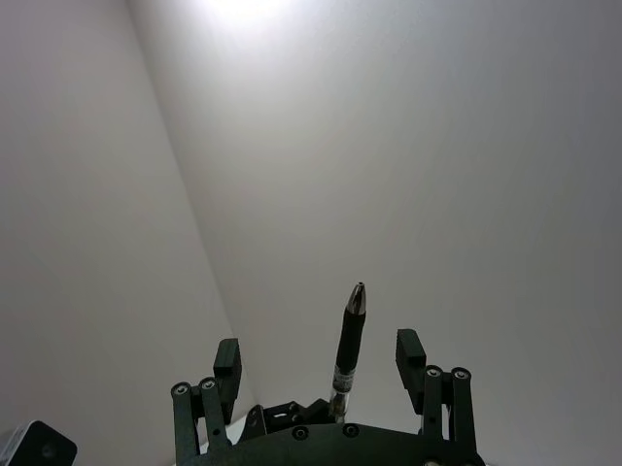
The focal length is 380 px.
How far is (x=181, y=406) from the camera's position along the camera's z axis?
14.8 cm

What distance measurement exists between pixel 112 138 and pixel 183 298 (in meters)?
0.391

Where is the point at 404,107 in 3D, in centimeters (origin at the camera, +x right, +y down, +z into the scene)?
(13.5, -17.8, 53.6)

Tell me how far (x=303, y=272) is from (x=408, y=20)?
47.2 centimetres

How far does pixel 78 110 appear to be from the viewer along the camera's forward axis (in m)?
0.769

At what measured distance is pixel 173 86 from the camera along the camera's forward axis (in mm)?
897

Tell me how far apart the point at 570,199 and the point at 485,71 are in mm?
180

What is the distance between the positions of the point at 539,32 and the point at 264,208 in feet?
1.779

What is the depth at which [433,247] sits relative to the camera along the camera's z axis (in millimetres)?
566

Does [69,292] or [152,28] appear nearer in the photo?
[69,292]

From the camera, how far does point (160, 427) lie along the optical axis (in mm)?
846

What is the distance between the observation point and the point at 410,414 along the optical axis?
678 millimetres

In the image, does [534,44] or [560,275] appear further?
[560,275]

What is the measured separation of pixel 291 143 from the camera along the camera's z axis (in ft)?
2.277

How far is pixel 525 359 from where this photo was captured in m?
0.514

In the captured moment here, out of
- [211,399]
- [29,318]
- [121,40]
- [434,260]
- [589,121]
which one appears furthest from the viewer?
[121,40]

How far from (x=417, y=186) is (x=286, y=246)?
320 millimetres

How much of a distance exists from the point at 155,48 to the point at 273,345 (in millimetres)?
764

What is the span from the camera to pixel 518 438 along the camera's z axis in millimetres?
548

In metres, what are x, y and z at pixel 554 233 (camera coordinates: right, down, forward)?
(0.293, 0.000, 0.453)

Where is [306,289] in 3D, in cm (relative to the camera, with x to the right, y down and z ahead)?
(-0.5, 11.5, 78.0)

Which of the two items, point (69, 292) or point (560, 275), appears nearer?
point (560, 275)

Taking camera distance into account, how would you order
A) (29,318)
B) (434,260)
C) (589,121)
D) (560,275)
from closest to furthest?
(589,121), (560,275), (434,260), (29,318)
